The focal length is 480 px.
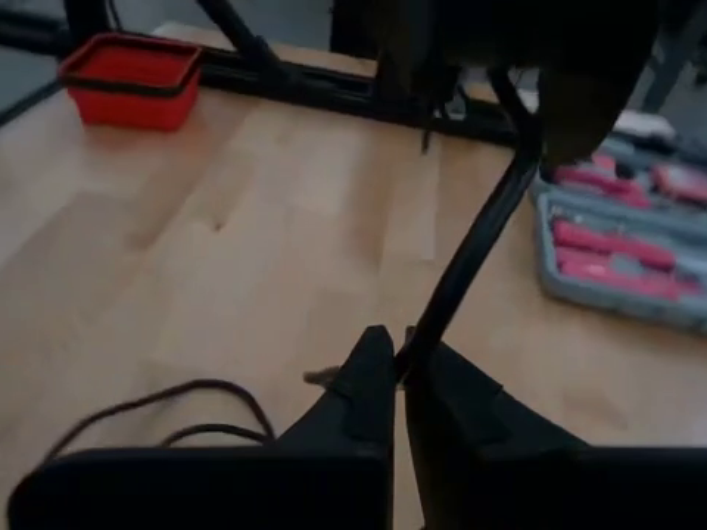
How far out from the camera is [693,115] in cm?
275.4

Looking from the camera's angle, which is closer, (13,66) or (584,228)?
(584,228)

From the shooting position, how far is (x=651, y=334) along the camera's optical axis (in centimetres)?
36.0

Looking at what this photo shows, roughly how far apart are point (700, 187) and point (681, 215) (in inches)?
2.64

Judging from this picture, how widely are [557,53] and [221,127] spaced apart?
443 millimetres

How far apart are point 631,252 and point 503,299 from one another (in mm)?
131

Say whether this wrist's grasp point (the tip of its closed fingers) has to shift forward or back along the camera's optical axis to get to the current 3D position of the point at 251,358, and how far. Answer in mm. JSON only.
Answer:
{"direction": "forward", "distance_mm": 189}

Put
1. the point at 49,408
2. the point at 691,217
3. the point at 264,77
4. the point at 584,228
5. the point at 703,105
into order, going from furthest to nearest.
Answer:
the point at 703,105
the point at 264,77
the point at 691,217
the point at 584,228
the point at 49,408

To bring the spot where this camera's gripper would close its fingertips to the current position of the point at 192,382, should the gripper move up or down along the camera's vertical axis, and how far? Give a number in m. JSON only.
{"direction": "down", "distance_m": 0.049}

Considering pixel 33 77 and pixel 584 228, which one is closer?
pixel 584 228

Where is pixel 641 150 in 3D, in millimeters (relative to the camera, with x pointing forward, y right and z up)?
(550, 333, 132)

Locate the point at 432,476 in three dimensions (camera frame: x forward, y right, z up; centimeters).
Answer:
(7.8, 1.3, -3.5)

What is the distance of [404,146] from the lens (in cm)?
51.8

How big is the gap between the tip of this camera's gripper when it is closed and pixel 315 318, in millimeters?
223

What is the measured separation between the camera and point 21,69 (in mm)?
559

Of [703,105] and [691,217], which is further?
[703,105]

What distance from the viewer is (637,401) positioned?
1.029 feet

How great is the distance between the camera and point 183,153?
453 mm

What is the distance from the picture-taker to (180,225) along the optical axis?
14.90 inches

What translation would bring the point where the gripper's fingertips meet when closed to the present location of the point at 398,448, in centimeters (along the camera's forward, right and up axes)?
(16.0, 1.4, -8.4)

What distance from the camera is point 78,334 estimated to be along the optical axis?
0.963 feet

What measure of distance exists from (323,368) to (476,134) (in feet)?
1.189

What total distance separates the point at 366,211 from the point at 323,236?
0.054 m

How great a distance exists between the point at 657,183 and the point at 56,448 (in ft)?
1.834

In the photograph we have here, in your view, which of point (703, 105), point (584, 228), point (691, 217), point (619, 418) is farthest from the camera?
point (703, 105)

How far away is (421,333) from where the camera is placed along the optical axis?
0.316 feet

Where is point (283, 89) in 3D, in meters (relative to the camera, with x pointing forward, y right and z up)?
(0.545, -0.080, 0.200)
